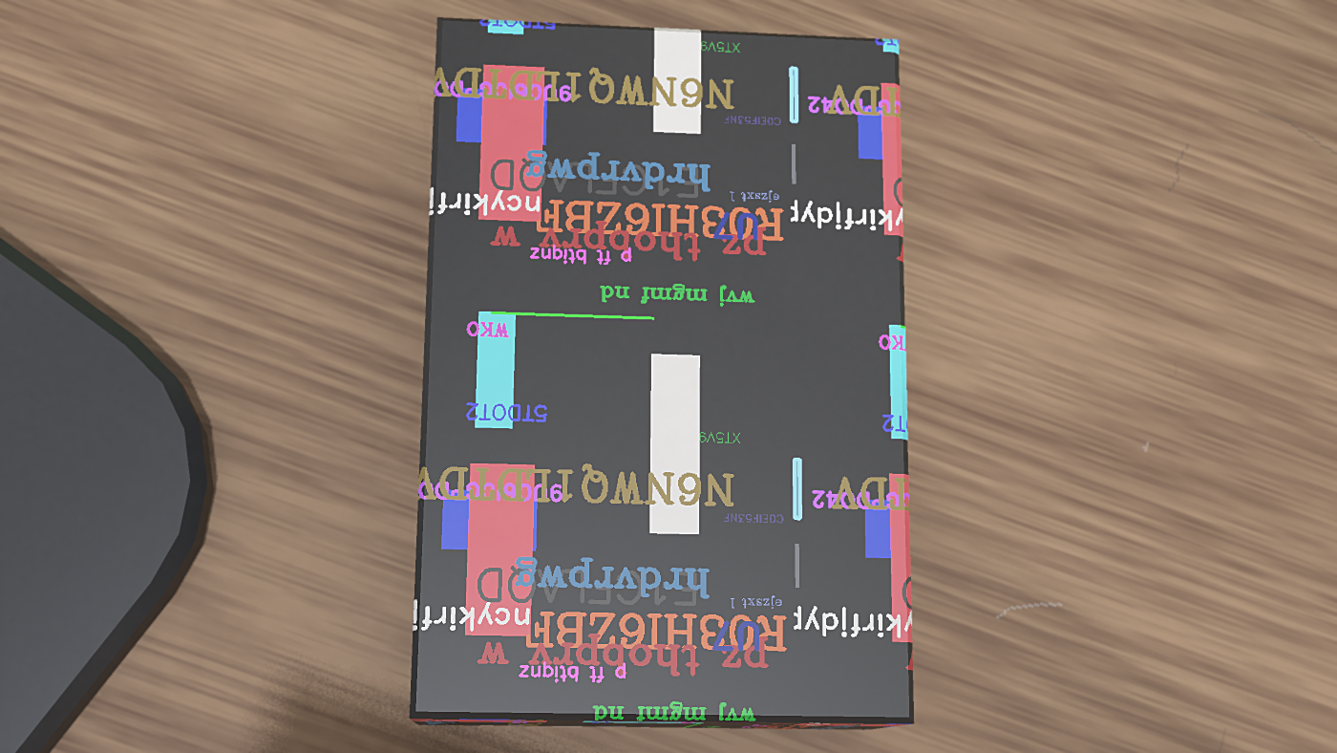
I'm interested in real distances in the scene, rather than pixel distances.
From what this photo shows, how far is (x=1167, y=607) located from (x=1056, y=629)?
0.017m

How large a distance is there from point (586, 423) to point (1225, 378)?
0.105 metres

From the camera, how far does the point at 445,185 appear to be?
23.6cm

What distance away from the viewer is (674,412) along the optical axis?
23.2 centimetres

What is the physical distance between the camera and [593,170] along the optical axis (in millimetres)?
238

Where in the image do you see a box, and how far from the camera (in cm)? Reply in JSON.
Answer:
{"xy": [663, 382], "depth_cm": 23.3}

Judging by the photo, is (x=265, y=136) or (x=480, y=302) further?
(x=265, y=136)

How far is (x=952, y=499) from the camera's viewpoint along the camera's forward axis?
0.865 ft

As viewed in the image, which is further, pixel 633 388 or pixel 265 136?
pixel 265 136

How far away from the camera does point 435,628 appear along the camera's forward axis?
22.3 centimetres

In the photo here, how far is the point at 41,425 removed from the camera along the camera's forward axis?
0.797 ft

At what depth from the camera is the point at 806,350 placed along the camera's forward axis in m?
0.236

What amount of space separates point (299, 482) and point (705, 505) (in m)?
0.063

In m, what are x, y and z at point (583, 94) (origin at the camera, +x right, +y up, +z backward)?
(-0.012, 0.038, -0.241)

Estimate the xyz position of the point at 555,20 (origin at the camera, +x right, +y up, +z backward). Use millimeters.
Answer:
(-18, 55, -274)

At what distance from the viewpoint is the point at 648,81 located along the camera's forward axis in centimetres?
24.2

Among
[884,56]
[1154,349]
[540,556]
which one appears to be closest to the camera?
[540,556]

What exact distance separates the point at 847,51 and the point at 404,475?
8.7 centimetres
